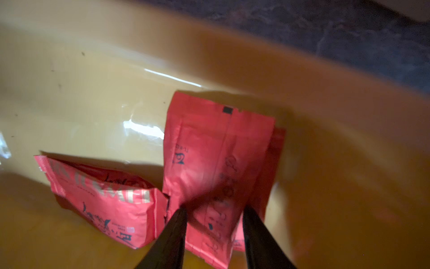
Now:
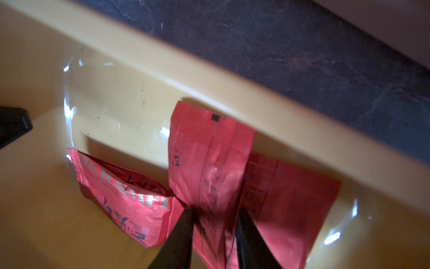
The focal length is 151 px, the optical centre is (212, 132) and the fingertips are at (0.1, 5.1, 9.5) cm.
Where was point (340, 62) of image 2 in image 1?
[279, 6]
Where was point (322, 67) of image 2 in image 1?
[261, 17]
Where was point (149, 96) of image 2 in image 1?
[63, 77]
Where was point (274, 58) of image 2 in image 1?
[212, 16]
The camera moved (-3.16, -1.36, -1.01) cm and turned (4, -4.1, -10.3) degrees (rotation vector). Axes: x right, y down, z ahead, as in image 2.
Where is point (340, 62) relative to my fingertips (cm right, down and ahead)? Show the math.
In image 1: (279, 6)
Lens distortion: small
Corrected for the turn = (279, 6) rotated by (-4, 4.1, 10.3) degrees = (309, 33)
Parallax in x = 309 − 340 = -31 px
Pixels from centre = 309 − 212 = 97 px
Depth = (focal length × move right − pixels from centre × move ahead) / parallax = (151 × (-3.16) − 97 × (-1.01)) / (-31) = (-477.16 − (-97.97)) / (-31) = -379.19 / (-31) = 12.2 cm
Right of the camera ≈ 10.4 cm
Down from the camera ≈ -5.3 cm
Offset = (right, down, depth) − fingertips = (10.4, -5.3, 12.2) − (0.1, 5.1, 9.5) = (10.3, -10.4, 2.7) cm
Would closing now pinch that exact spot? no
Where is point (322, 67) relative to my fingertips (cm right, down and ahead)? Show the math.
In image 1: (261, 17)
Lens distortion: small
Corrected for the turn = (261, 17) rotated by (-4, 4.1, 10.3) degrees = (289, 41)
Parallax in x = 289 − 322 = -33 px
Pixels from centre = 289 − 212 = 77 px
Depth = (focal length × move right − pixels from centre × move ahead) / parallax = (151 × (-3.16) − 77 × (-1.01)) / (-33) = (-477.16 − (-77.77)) / (-33) = -399.39 / (-33) = 12.1 cm
Right of the camera ≈ 8.8 cm
Down from the camera ≈ -4.8 cm
Offset = (right, down, depth) − fingertips = (8.8, -4.8, 12.1) − (0.1, 5.1, 9.5) = (8.7, -9.9, 2.6) cm
Would closing now pinch that exact spot? no
